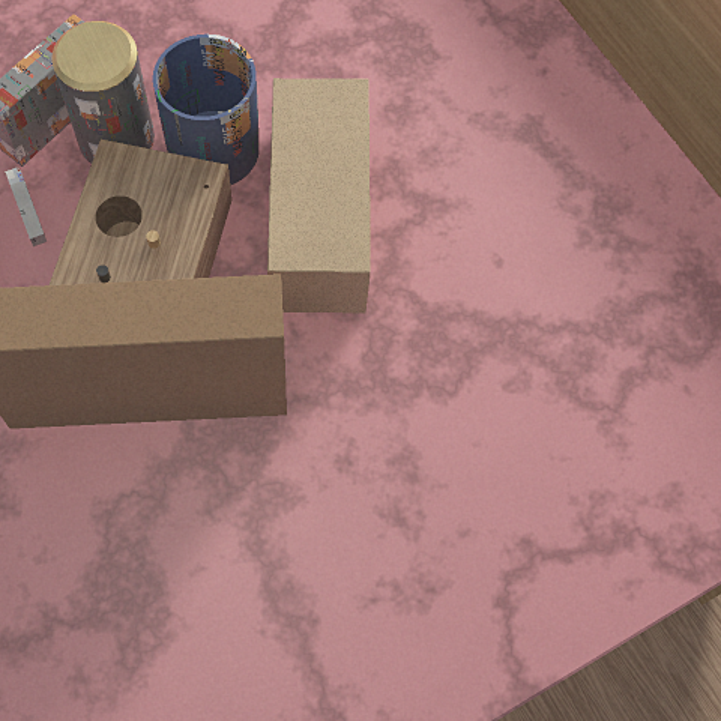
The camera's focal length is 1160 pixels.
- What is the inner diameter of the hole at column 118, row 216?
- 37 millimeters.
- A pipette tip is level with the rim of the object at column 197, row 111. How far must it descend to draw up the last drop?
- 99 millimeters.
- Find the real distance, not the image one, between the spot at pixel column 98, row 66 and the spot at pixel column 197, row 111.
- 137 millimeters.
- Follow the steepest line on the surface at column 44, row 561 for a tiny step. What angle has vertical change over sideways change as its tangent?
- 0°.
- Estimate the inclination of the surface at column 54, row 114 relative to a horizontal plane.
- 90°.
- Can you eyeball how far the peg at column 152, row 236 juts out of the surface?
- 11 millimeters.
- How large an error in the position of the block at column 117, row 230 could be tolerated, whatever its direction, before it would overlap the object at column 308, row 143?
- 35 millimeters.
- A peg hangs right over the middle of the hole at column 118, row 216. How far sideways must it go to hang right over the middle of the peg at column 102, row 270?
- 54 millimeters.
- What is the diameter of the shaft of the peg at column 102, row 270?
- 9 millimeters.
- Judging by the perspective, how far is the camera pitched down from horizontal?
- 67°.
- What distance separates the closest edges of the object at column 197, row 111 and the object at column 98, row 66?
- 11 millimeters.
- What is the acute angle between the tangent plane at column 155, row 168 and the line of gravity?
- 90°.
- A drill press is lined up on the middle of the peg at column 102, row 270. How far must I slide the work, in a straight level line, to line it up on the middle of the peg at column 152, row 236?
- 47 millimeters.
